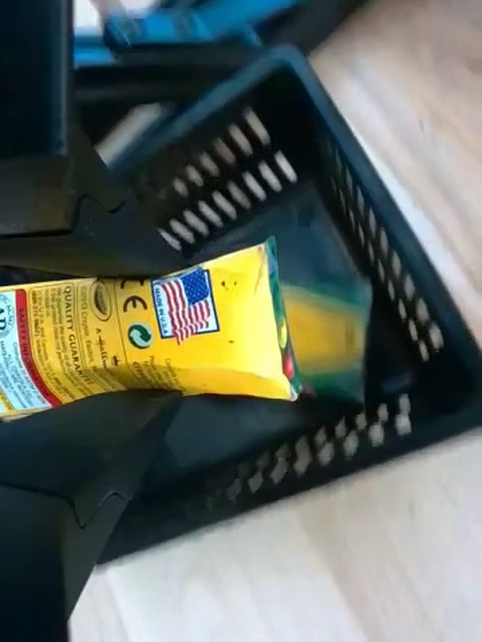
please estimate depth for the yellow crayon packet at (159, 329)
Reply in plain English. Maybe 90 mm.
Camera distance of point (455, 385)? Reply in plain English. 105 mm, roughly.
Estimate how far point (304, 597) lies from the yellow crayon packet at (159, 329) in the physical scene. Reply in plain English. They're about 118 mm apart.
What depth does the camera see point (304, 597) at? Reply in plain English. Roughly 153 mm.
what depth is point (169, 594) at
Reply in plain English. I'd say 176 mm.
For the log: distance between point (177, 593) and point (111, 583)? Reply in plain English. It comes to 33 mm.
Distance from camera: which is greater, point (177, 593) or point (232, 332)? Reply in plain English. Point (177, 593) sits farther back.
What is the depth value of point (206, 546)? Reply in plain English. It's 172 mm away.
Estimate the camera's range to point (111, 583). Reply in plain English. Maybe 189 mm.
